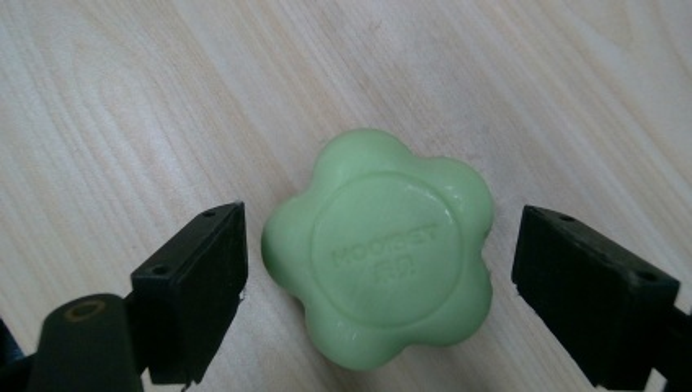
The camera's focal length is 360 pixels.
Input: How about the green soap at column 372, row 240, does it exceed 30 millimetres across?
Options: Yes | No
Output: Yes
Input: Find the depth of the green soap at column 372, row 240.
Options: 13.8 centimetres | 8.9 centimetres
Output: 8.9 centimetres
